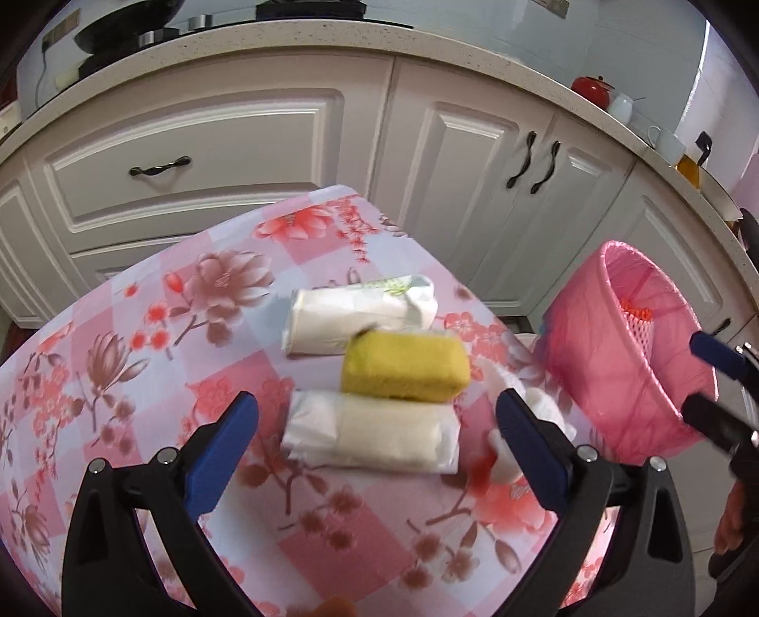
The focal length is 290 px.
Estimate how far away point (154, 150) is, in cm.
31.1
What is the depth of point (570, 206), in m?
0.54
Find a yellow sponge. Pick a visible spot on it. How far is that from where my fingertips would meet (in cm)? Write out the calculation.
Where the fingertips would meet: at (377, 388), depth: about 13.1 cm
Yellow sponge: at (406, 365), depth: about 13.9 cm
Ahead = object depth - fingertip depth = 13.9 - 13.1 = 0.8 cm
Right of the fingertips: about 1.4 cm
Down from the fingertips: about -0.9 cm
Total distance = sqrt(ahead^2 + right^2 + down^2) = sqrt(0.8^2 + 1.4^2 + (-0.9)^2) = 1.8 cm
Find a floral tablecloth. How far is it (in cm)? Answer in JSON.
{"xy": [142, 342], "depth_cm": 16.8}
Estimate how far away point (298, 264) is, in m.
0.24
